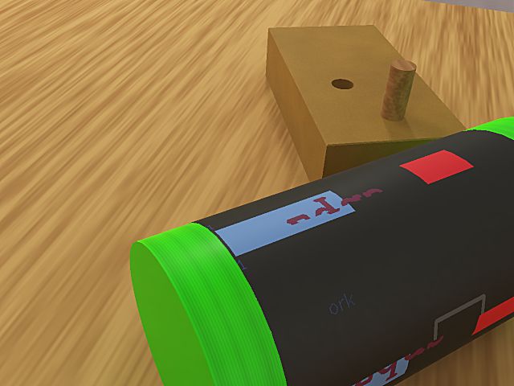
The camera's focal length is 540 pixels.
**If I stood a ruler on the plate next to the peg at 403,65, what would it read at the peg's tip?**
24 millimeters.

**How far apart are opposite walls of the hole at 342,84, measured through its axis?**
11 millimeters.

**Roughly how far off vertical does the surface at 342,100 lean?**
90 degrees.

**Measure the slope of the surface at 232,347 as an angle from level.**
37 degrees.

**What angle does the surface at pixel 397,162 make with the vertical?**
68 degrees.

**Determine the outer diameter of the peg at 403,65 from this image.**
10 millimeters.

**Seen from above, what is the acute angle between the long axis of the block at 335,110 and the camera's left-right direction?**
80 degrees.

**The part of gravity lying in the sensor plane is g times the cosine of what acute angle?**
39 degrees.

